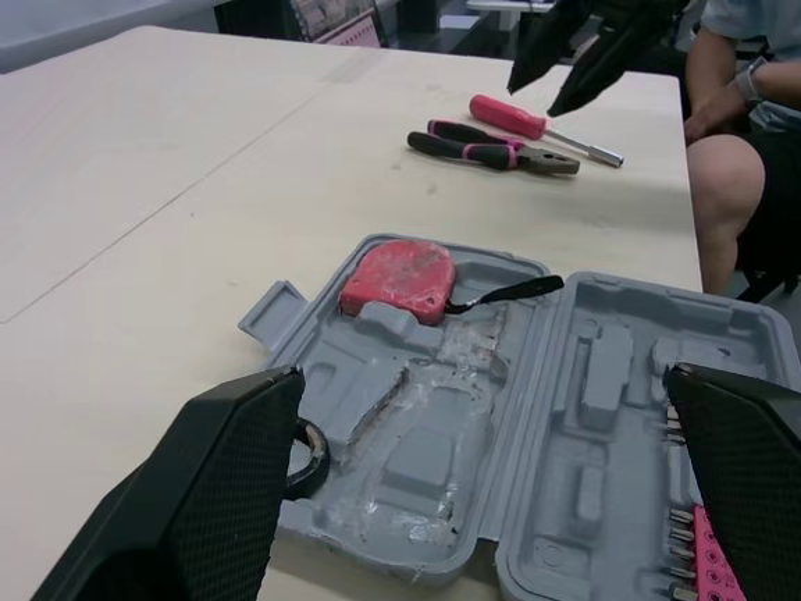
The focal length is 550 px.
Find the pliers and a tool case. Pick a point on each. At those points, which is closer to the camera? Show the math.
Pliers: pixel (447, 139), depth ≈ 49.1 cm
Tool case: pixel (505, 425), depth ≈ 24.1 cm
Compare the depths: 24.1 < 49.1
Closer to the camera: tool case
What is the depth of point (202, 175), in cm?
45.9
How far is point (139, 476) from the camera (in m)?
0.062
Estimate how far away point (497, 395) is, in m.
0.263
